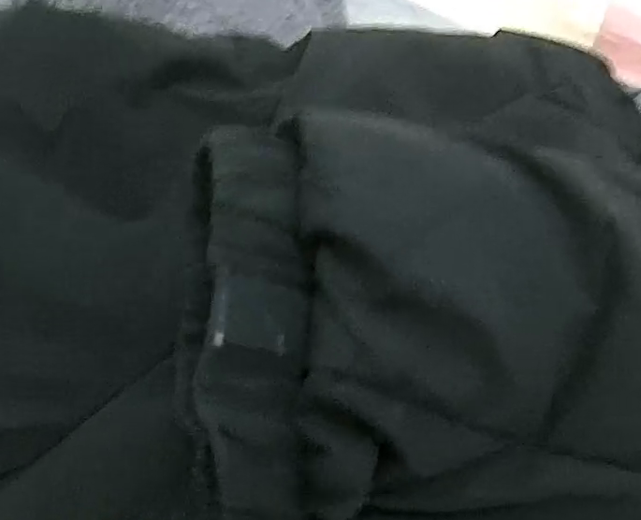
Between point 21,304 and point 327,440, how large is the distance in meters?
0.10

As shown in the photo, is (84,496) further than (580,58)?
No

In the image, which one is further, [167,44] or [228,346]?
[167,44]

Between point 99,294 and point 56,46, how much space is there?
0.329 feet

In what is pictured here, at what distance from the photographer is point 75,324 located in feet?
0.48

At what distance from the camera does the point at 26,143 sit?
0.563 ft

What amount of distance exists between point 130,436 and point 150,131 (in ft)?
0.35

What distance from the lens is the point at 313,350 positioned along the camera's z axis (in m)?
0.11

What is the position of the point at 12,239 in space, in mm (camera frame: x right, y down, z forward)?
(-89, -9, 151)

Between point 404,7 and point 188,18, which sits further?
point 404,7

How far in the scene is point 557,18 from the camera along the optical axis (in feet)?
1.58

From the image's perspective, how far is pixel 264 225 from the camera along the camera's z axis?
113 millimetres

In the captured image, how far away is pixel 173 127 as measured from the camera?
194 mm

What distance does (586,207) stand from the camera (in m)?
0.12

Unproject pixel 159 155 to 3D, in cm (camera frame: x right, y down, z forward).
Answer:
(-5.4, -3.7, 18.9)

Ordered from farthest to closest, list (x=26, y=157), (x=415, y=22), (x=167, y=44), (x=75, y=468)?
(x=415, y=22)
(x=167, y=44)
(x=26, y=157)
(x=75, y=468)

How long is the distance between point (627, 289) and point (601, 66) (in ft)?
0.81

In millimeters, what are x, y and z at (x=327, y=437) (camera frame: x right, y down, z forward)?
(2, 33, 104)

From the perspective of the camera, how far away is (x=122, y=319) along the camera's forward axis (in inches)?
6.06

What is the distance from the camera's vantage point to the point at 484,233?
118mm

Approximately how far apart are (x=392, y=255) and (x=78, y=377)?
0.09 meters

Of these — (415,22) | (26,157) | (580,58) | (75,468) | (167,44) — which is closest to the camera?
(75,468)

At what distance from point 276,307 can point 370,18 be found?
363mm
